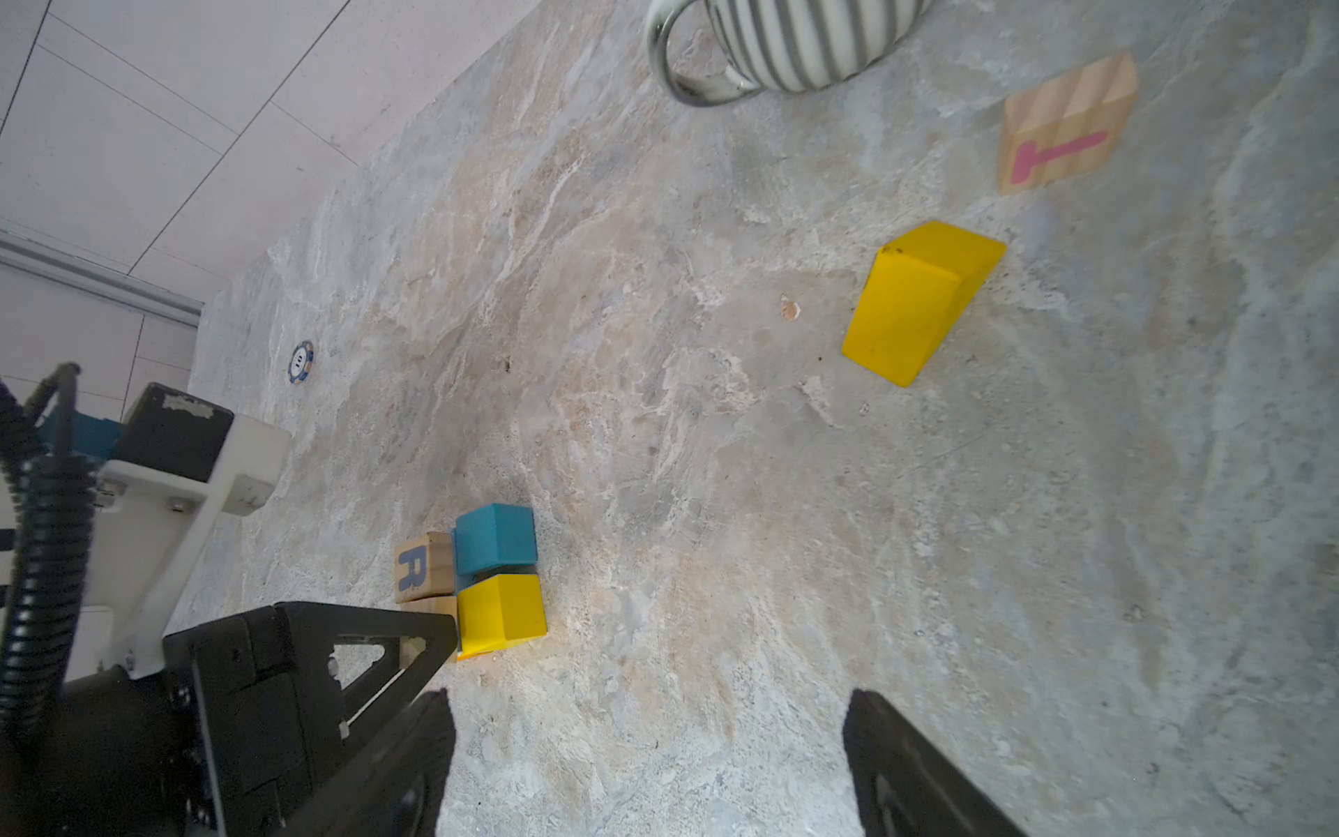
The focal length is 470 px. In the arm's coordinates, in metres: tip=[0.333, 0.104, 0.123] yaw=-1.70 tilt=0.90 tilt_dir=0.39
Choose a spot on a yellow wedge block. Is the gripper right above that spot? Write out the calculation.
Yellow wedge block: at (920, 301)
Where the gripper would land: (789, 658)
Gap right in the picture ~ 0.063 m
Gap up in the picture ~ 0.113 m
Picture right, in the arm's axes = (cos(yaw), sin(yaw)) = (cos(-1.70), sin(-1.70)) = (-0.129, -0.992)
Picture up, in the arm's axes = (-sin(yaw), cos(yaw)) = (0.992, -0.129)
Move = gap right * picture right + gap up * picture up = 0.063 * (-0.129, -0.992) + 0.113 * (0.992, -0.129) = (0.104, -0.077) m
Target = tip + move = (0.333, 0.104) + (0.104, -0.077) = (0.437, 0.027) m
Length of the move = sqrt(0.104**2 + (-0.077)**2) = 0.129 m
Lined up (within 0.02 m)? 0.129 >= 0.02, so no
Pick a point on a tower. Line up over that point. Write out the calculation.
Tower: at (478, 572)
Where the gripper would land: (789, 658)
Gap right in the picture ~ -0.151 m
Gap up in the picture ~ 0.035 m
Picture right, in the arm's axes = (cos(yaw), sin(yaw)) = (cos(-1.70), sin(-1.70)) = (-0.129, -0.992)
Picture up, in the arm's axes = (-sin(yaw), cos(yaw)) = (0.992, -0.129)
Move = gap right * picture right + gap up * picture up = -0.151 * (-0.129, -0.992) + 0.035 * (0.992, -0.129) = (0.054, 0.145) m
Target = tip + move = (0.333, 0.104) + (0.054, 0.145) = (0.387, 0.249) m
Length of the move = sqrt(0.054**2 + 0.145**2) = 0.155 m
Lined up before moving (within 0.02 m)? 0.155 >= 0.02, so no
